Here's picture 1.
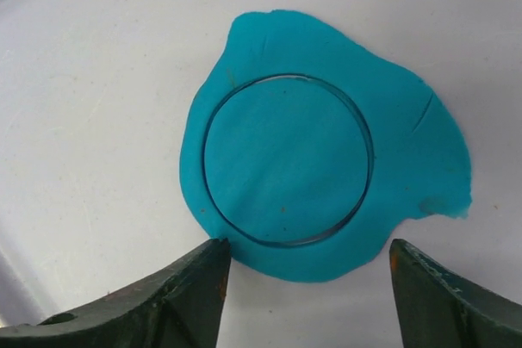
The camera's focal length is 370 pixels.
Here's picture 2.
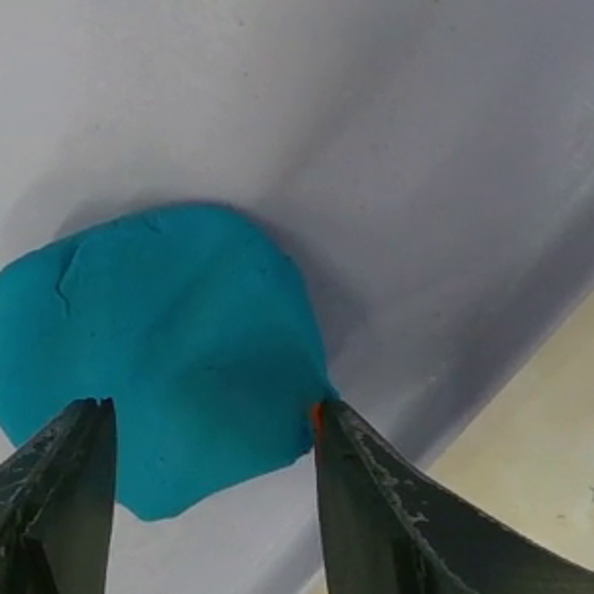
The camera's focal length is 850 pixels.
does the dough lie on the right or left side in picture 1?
right
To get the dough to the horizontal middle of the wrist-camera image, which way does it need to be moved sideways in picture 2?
right
